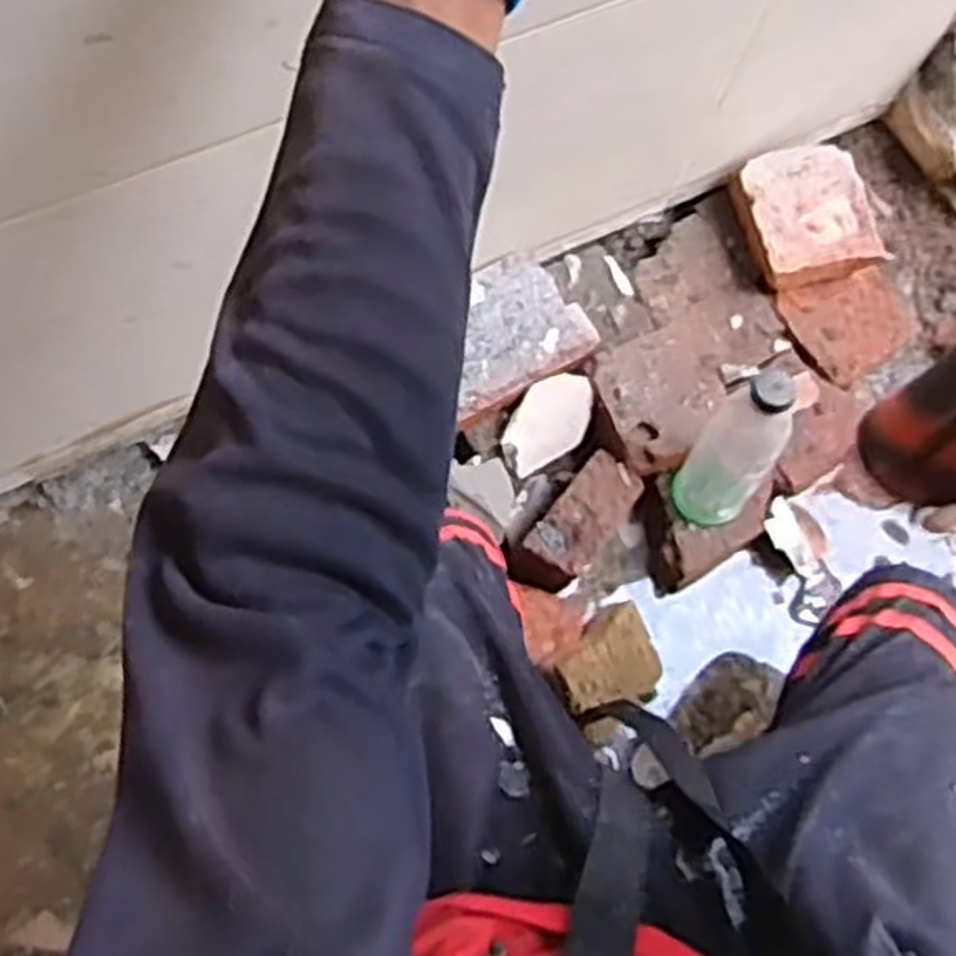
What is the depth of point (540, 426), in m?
0.881
